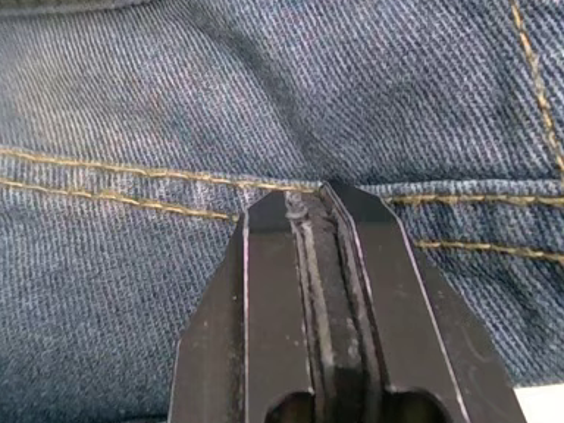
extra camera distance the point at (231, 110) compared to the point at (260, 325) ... 40 mm
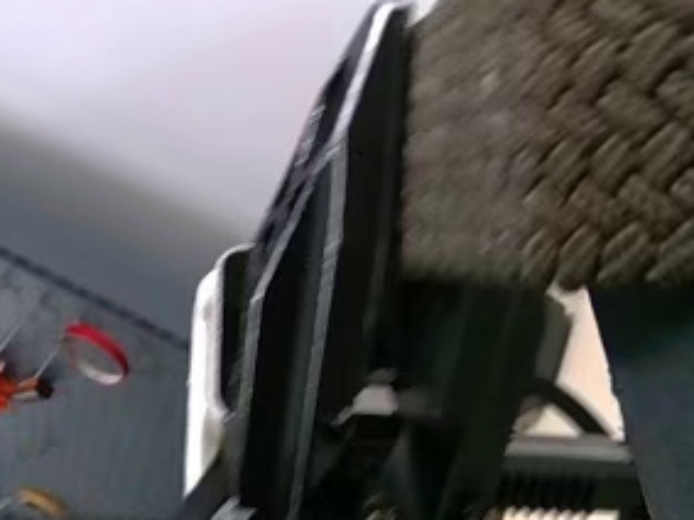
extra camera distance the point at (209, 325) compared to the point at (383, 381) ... 40 mm
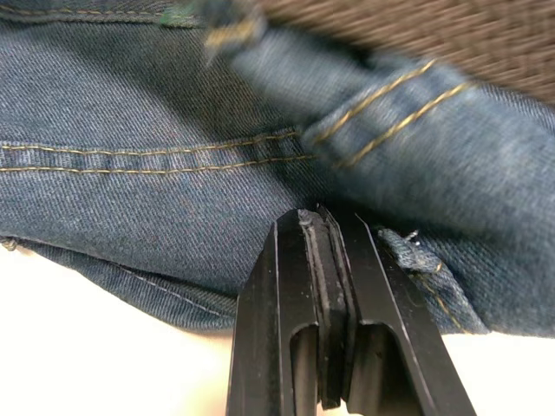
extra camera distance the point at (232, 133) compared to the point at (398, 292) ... 39 mm
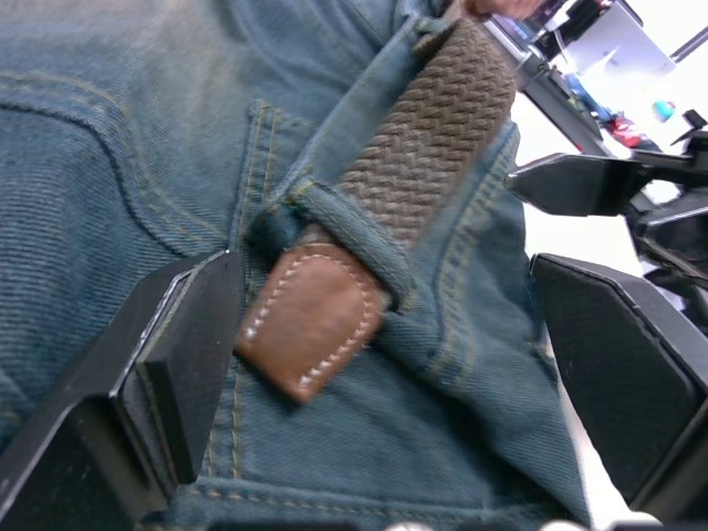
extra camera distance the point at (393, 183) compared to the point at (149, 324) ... 69 mm
